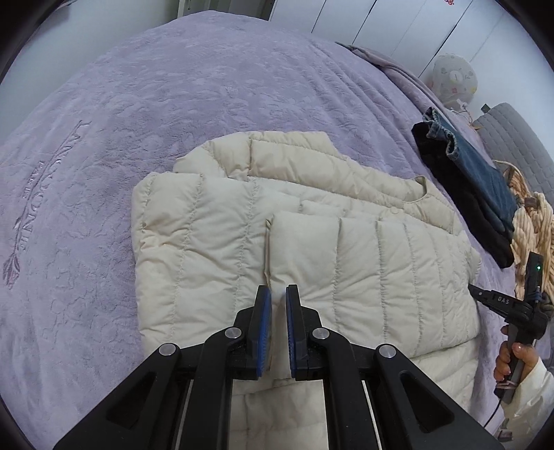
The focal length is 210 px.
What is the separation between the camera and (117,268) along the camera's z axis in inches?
5.03

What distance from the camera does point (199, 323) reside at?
0.371 ft

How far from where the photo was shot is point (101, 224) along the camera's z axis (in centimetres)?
13.6

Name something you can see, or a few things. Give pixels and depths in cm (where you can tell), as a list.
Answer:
- purple bed cover (172,103): 21.7 cm
- grey cushion (512,131)
- cream quilted puffer jacket (311,235): 14.8 cm
- woven rope basket (529,225)

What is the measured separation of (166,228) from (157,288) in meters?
0.04

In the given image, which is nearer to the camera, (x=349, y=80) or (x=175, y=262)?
(x=175, y=262)

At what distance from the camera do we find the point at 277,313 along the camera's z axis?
119 millimetres

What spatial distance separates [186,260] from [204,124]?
172 mm

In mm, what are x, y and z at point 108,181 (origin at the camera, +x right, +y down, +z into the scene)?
(-161, -52, 151)

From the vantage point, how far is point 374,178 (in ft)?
0.71

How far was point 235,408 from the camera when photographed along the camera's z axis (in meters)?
0.10

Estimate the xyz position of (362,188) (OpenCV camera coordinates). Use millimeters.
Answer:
(85, -48, 199)

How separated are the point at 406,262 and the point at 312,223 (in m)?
0.09

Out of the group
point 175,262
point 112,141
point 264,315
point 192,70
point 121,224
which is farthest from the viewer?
point 192,70

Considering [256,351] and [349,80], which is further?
[349,80]

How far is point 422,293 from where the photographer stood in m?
0.14

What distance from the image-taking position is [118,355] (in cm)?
10.3

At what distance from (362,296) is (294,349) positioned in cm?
8.8
